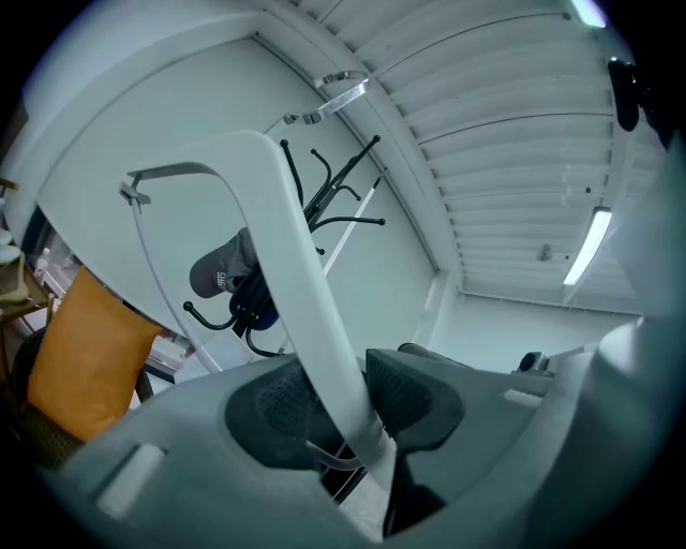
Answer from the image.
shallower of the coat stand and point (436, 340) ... The coat stand
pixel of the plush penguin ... Not in this picture
